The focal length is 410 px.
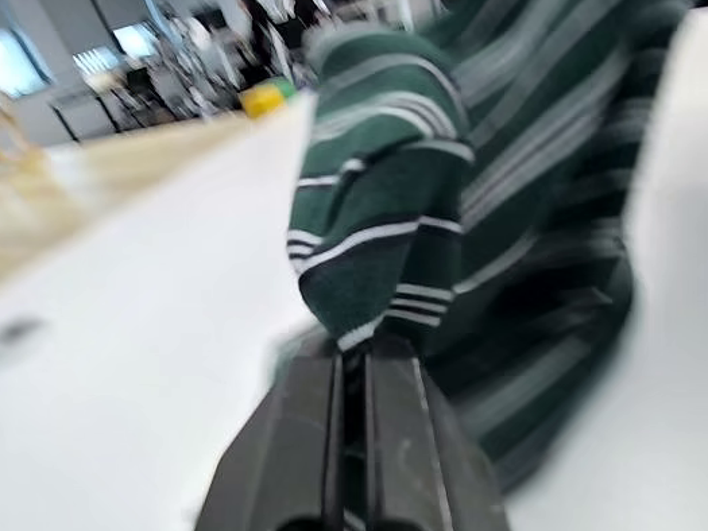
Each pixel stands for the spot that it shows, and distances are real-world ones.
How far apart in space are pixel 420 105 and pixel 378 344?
4.8cm

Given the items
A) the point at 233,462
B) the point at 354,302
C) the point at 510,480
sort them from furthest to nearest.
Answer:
the point at 510,480 > the point at 354,302 > the point at 233,462

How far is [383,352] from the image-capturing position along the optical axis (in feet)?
0.26

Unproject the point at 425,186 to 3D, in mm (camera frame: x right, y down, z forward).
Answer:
(14, -15, 81)

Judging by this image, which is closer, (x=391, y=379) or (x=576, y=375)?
(x=391, y=379)

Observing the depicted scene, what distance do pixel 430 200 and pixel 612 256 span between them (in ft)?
0.36

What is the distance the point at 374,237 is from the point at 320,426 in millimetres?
36

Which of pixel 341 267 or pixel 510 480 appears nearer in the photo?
pixel 341 267

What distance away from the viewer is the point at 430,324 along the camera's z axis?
9.0cm

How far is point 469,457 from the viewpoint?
0.06 metres

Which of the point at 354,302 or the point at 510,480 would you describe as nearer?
the point at 354,302

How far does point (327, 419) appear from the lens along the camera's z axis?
63 mm

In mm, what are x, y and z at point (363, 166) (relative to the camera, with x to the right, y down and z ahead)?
(2, -19, 79)

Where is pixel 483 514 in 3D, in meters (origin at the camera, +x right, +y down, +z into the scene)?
(0.017, 0.034, 0.054)

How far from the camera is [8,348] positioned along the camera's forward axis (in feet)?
0.81

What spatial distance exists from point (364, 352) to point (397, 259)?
20 millimetres

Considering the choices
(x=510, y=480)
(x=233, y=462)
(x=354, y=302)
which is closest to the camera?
(x=233, y=462)

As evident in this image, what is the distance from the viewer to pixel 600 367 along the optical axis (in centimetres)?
13.5

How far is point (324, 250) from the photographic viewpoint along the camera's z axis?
8.1 cm

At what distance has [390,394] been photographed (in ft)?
0.22

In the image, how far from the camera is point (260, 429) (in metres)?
0.06

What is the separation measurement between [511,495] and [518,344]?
45 millimetres
